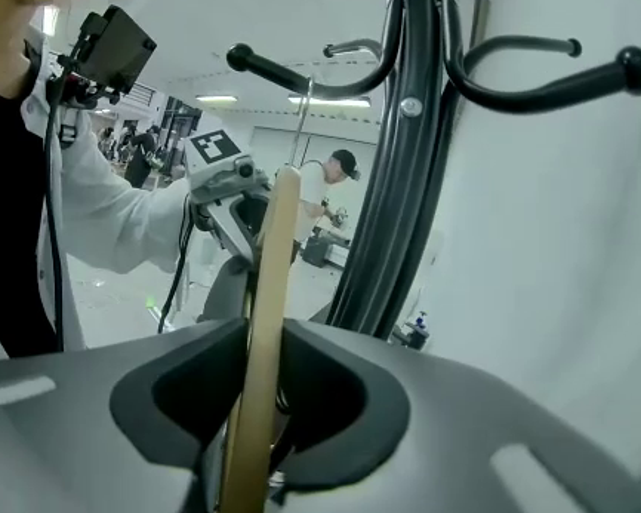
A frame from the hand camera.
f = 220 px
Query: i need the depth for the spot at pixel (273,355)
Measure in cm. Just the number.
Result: 10.0
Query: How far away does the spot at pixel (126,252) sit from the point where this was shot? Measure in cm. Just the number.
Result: 29.0
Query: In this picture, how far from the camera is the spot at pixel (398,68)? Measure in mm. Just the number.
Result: 118
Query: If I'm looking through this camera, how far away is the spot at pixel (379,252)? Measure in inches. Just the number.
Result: 6.2
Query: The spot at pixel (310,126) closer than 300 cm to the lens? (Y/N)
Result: N
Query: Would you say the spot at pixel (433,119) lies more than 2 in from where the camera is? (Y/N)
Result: Y
